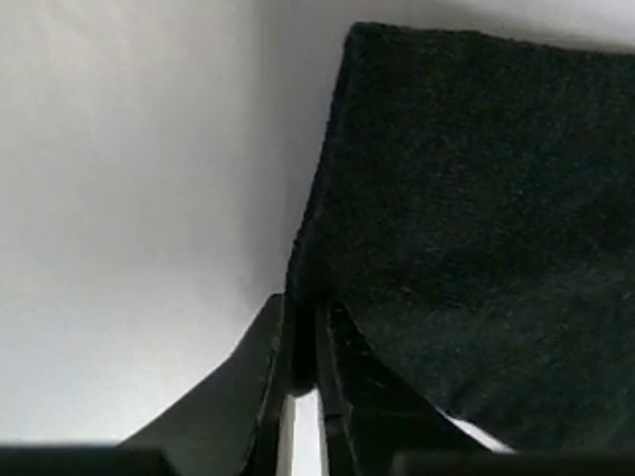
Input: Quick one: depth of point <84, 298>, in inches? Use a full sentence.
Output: Point <84, 298> lies at roughly 6.3 inches from the camera.
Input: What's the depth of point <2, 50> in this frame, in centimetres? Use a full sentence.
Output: Point <2, 50> is at a depth of 13.4 centimetres.
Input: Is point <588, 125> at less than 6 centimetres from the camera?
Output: No
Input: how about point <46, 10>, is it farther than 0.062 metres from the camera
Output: Yes
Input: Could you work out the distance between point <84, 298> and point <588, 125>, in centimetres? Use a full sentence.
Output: The distance of point <84, 298> from point <588, 125> is about 10.6 centimetres.
